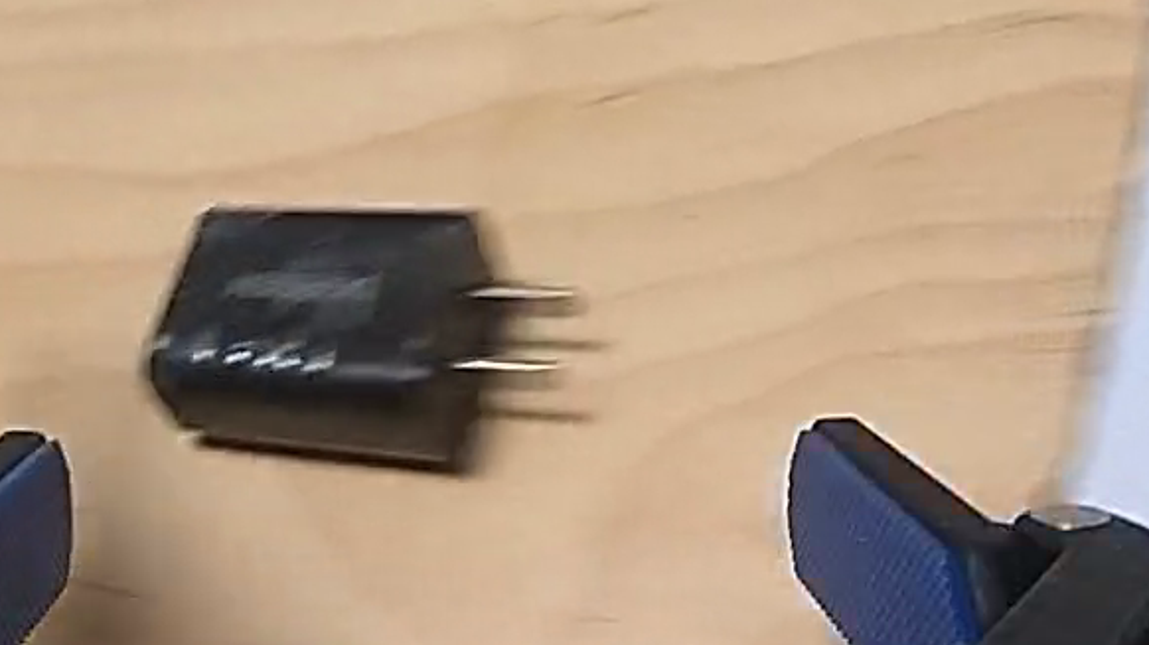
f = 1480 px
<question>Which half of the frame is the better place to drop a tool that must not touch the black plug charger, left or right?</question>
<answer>Right</answer>
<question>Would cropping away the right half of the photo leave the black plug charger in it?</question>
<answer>Yes</answer>
